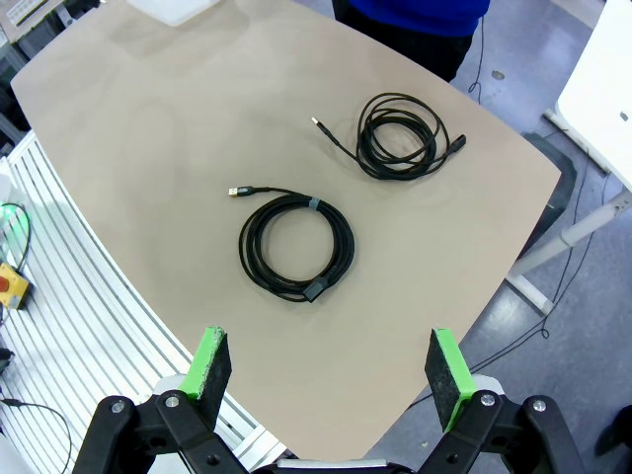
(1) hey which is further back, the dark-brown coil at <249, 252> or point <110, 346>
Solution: point <110, 346>
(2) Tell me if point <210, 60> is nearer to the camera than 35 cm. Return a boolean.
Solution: false
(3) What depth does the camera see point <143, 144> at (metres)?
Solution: 0.539 m
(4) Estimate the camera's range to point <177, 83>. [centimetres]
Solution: 57.9 cm
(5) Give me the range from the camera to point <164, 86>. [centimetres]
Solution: 57.9 cm
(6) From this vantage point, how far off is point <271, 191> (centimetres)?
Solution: 49.9 cm
